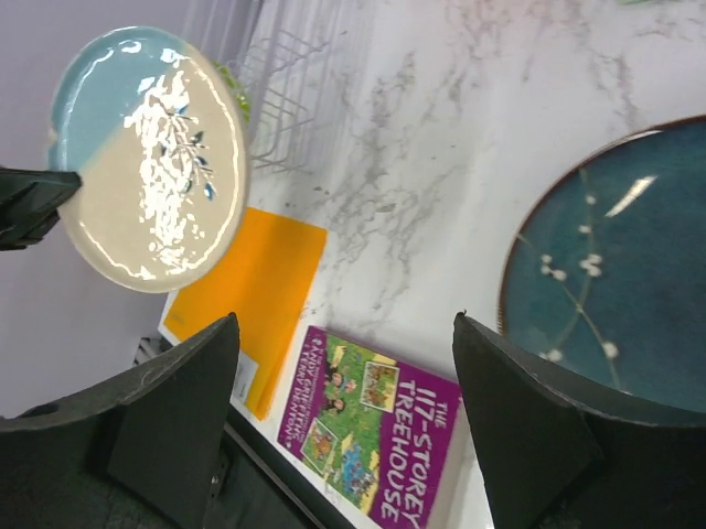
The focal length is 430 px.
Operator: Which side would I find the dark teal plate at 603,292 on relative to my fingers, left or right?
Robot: That's right.
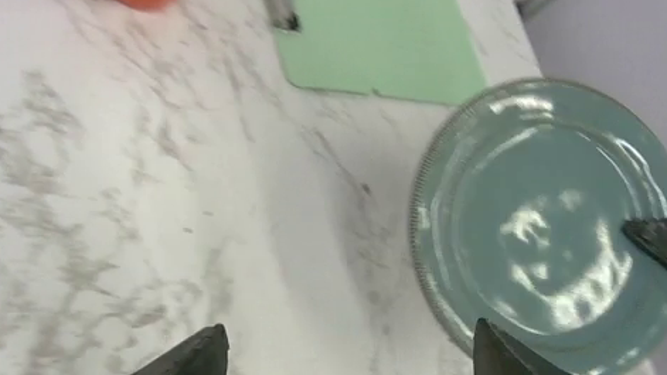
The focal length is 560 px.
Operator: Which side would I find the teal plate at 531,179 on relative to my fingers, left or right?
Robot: That's right.
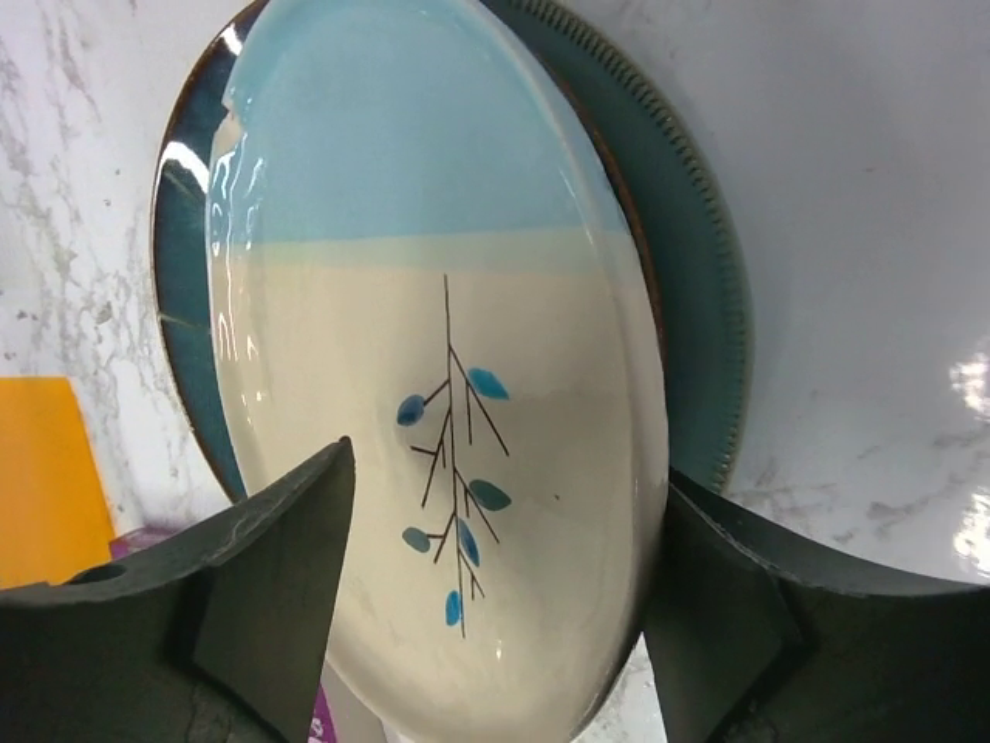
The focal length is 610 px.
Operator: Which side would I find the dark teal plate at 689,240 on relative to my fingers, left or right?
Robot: That's right.
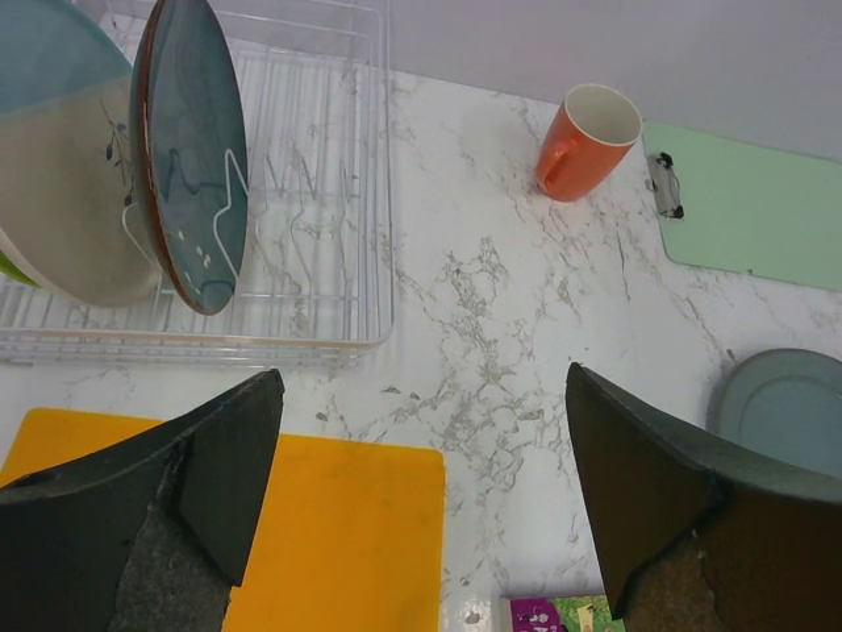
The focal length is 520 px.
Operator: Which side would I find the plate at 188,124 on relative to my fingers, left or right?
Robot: That's left.
